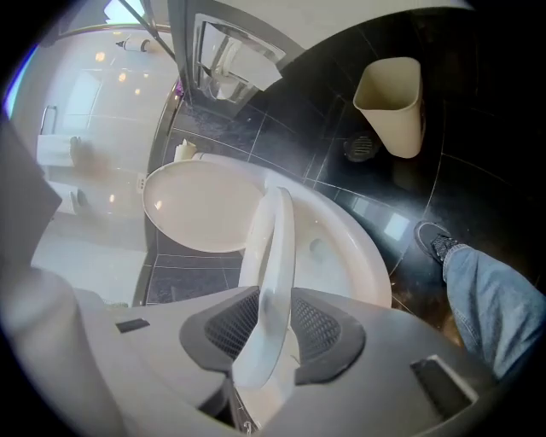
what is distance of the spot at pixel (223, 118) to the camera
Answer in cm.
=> Depth: 49.1 centimetres.
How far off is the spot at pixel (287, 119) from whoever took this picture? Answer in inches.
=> The camera is 24.5 inches from the spot at pixel (287, 119).
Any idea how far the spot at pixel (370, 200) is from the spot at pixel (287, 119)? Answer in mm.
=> Close to 620 millimetres.
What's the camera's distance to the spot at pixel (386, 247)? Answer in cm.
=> About 42.6 centimetres from the camera.
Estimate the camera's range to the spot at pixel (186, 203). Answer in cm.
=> Roughly 41.9 centimetres from the viewpoint.
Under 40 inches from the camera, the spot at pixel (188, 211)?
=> yes
